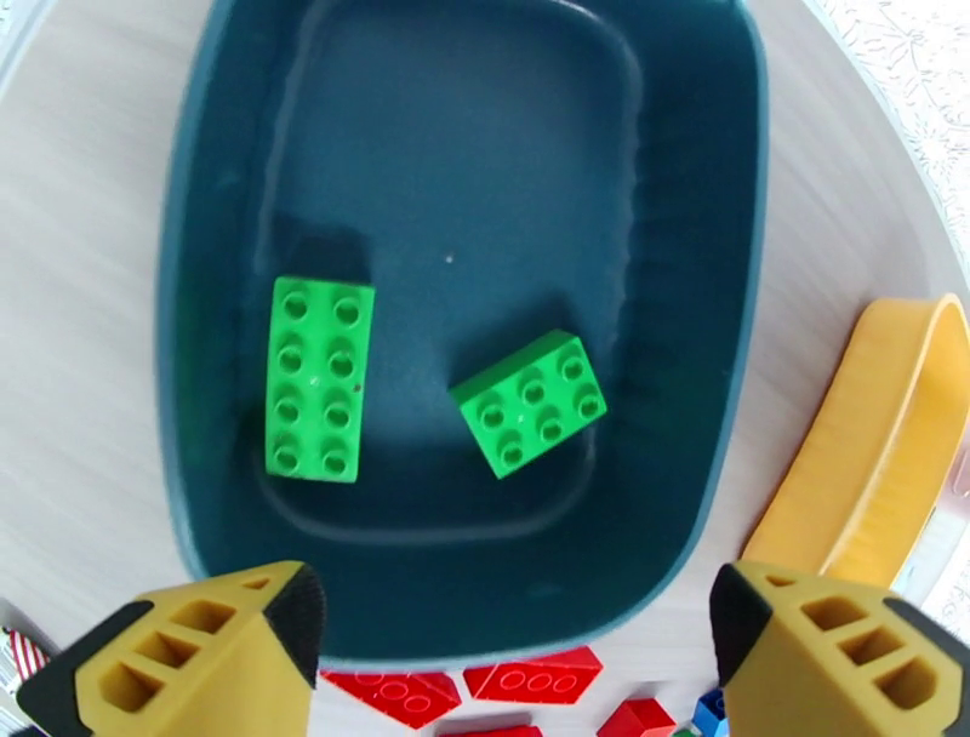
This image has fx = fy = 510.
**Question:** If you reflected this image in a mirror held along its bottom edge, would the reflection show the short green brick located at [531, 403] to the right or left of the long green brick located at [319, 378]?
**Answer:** Right.

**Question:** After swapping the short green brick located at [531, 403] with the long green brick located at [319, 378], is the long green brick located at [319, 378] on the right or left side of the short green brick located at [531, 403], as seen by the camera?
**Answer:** Right.

